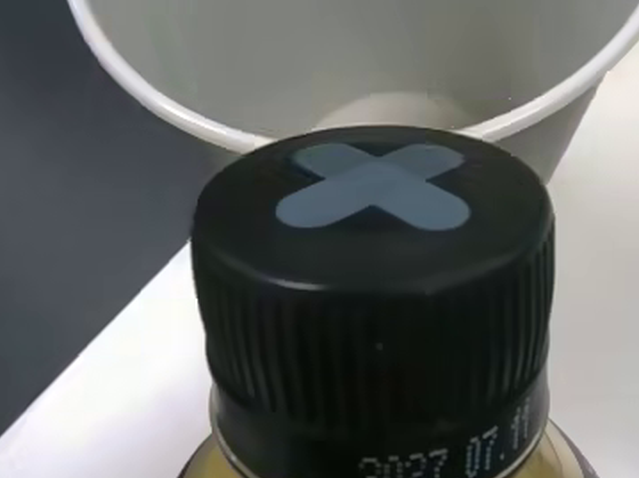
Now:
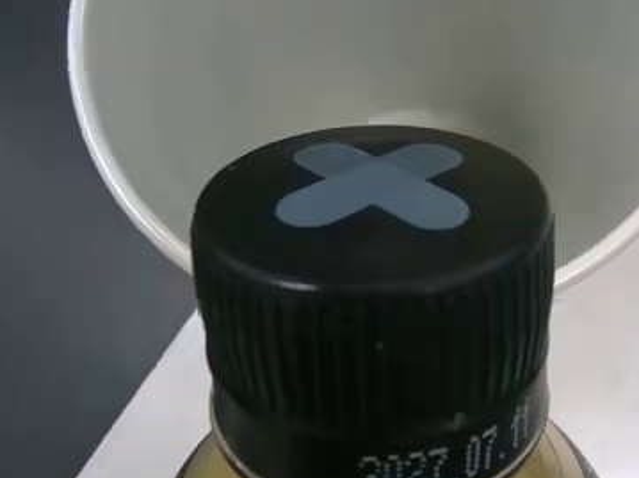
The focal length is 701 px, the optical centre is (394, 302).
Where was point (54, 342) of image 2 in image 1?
[34, 275]
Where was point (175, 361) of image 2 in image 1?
[147, 303]
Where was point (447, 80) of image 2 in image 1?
[445, 63]
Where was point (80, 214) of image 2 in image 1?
[82, 162]
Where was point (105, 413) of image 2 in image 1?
[72, 346]
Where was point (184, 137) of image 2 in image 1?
[172, 40]
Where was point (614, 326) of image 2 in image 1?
[587, 312]
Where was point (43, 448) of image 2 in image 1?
[4, 374]
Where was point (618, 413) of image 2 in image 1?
[583, 398]
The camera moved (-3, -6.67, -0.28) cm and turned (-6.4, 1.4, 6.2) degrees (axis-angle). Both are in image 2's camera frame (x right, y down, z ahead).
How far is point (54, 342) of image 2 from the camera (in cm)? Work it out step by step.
Same point in image 1: (34, 275)
Lens distortion: small
With the camera's turn undone = (34, 275) rotated by (6.4, -1.4, -6.2) degrees = (4, 236)
Shift in y = 236 − 342 = -106 px
Pixels from centre = 236 − 302 = -66 px
Depth = (focal length × move down − pixels from centre × move ahead) / shift = (701 × (-6.67) − (-66) × (-0.28)) / (-106) = (-4675.67 − 18.48) / (-106) = -4694.15 / (-106) = 44.3 cm
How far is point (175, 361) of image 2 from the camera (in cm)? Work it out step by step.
Same point in image 1: (147, 303)
Lens distortion: small
With the camera's turn undone = (147, 303) rotated by (6.4, -1.4, -6.2) degrees = (124, 252)
Shift in y = 252 − 361 = -109 px
Pixels from centre = 252 − 302 = -50 px
Depth = (focal length × move down − pixels from centre × move ahead) / shift = (701 × (-6.67) − (-50) × (-0.28)) / (-109) = (-4675.67 − 14) / (-109) = -4689.67 / (-109) = 43.0 cm
